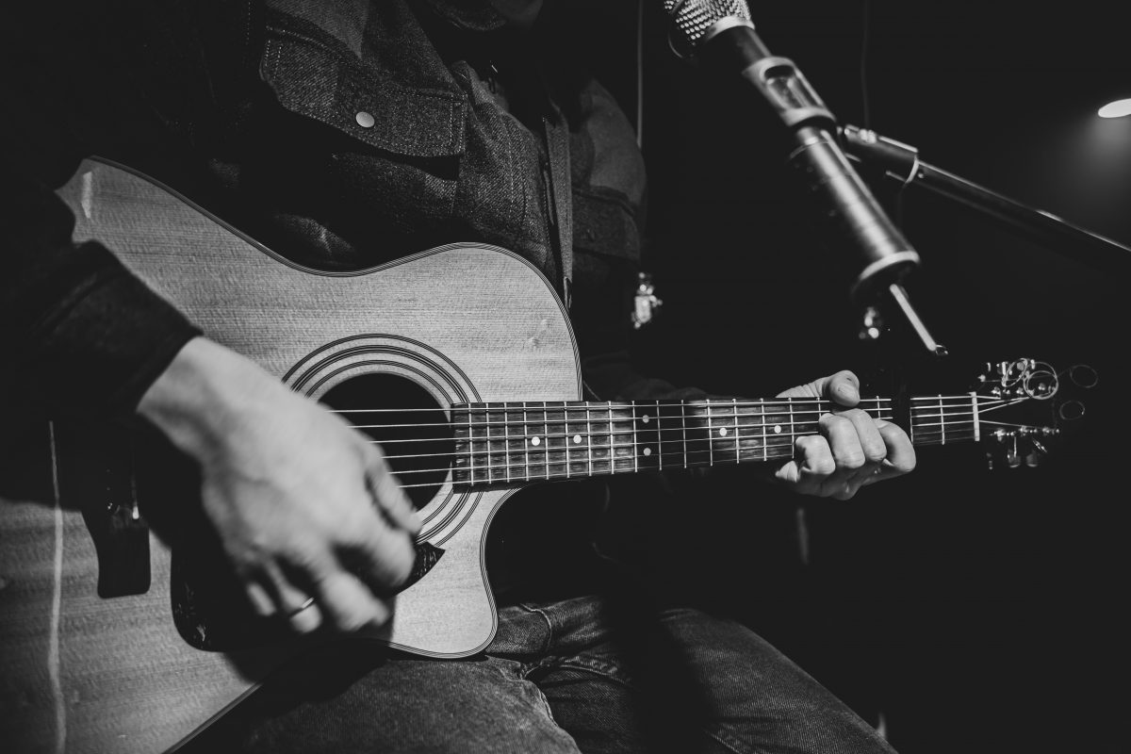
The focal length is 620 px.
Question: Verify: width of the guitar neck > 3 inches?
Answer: No.

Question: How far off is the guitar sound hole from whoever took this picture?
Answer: 16.9 inches.

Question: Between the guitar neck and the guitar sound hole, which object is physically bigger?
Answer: The guitar neck.

